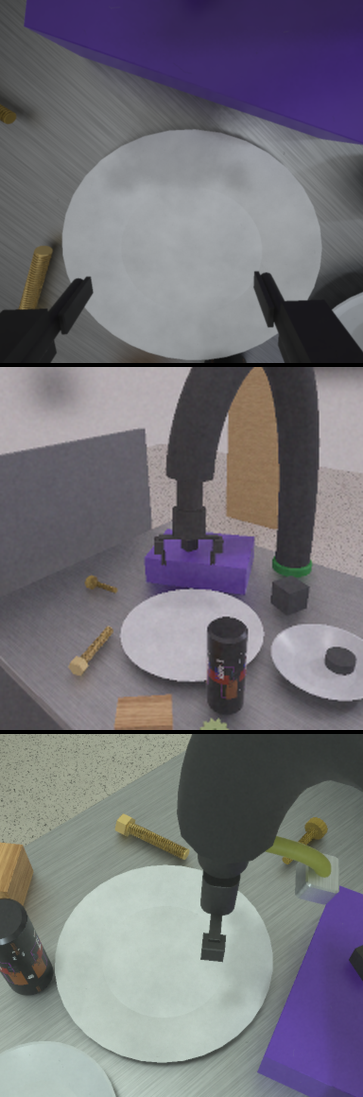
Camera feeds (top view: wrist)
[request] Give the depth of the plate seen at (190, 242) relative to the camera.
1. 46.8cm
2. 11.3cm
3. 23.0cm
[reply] 3
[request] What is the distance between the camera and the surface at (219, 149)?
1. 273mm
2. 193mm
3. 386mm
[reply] 2
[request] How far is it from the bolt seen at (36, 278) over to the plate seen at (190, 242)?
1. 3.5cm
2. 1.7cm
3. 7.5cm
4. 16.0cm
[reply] 4
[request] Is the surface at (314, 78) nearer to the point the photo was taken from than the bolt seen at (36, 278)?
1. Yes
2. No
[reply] 1
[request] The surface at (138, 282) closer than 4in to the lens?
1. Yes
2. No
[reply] 2
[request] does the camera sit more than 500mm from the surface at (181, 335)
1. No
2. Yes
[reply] 1
